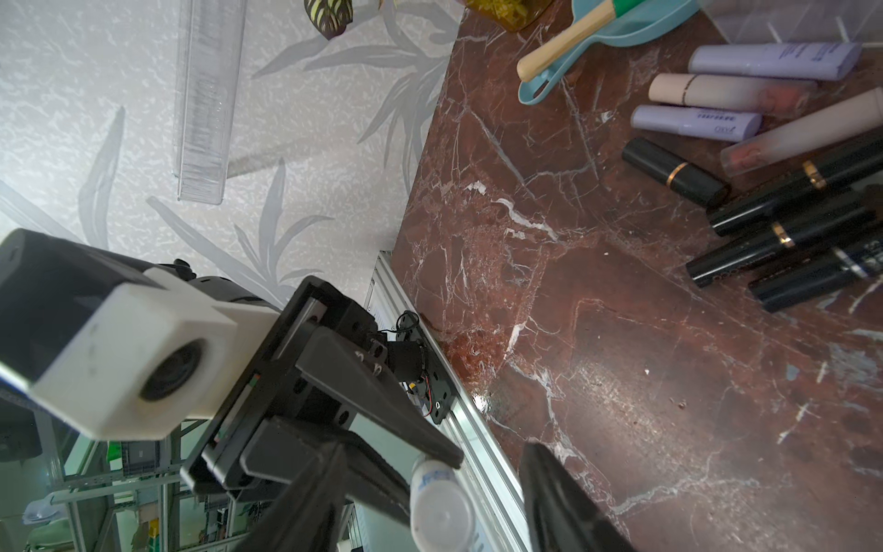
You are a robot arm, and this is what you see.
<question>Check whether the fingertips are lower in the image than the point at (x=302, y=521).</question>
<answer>no</answer>
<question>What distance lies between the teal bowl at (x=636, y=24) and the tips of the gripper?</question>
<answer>36.6 centimeters</answer>
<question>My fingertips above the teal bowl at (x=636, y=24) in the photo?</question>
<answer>no</answer>
